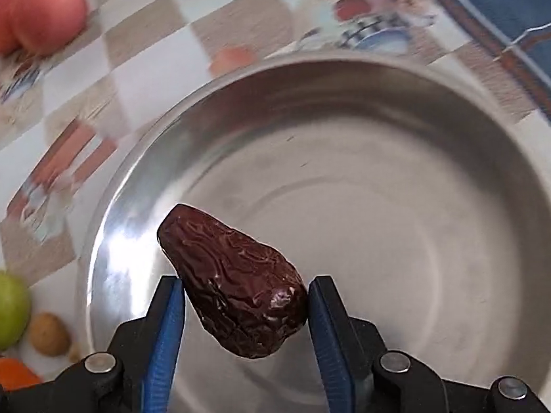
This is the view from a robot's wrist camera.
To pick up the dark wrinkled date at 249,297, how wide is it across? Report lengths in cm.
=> 2.9
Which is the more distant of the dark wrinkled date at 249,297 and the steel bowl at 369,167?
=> steel bowl
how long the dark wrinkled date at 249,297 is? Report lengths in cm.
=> 5.4
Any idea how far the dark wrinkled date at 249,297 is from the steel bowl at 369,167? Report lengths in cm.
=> 11.6
